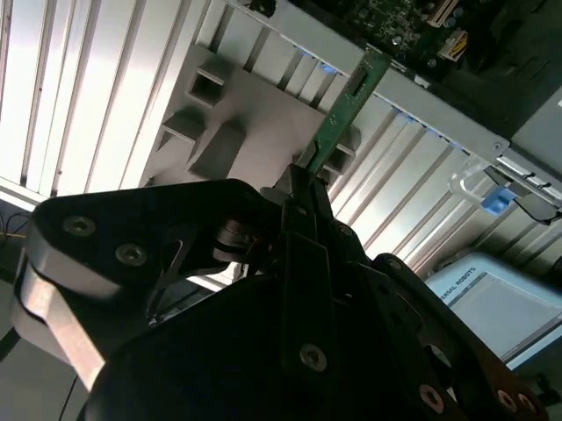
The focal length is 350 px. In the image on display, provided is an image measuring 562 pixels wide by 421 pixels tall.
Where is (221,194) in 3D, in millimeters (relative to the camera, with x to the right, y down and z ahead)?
(-18, -4, 110)

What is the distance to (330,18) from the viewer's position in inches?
9.17

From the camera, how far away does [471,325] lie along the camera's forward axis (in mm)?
493

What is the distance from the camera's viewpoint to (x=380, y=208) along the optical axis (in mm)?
435

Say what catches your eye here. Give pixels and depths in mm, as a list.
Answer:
- ram [346,105]: 164 mm

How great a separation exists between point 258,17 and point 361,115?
21.5 centimetres

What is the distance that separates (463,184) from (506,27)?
0.133 metres

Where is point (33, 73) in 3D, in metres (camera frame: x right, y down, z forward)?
(-0.270, -0.148, 0.378)

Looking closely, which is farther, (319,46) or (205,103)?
(205,103)

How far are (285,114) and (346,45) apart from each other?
0.624 ft

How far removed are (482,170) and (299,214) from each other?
0.207 m

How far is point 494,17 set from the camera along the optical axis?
11.68 inches

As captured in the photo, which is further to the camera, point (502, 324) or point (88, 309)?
point (502, 324)

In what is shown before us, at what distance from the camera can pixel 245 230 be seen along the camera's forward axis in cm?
11.2

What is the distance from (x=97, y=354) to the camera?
6.4 centimetres

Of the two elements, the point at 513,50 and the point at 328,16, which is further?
the point at 513,50

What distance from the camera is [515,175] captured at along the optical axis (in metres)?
0.227

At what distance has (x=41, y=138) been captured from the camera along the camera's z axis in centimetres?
41.8
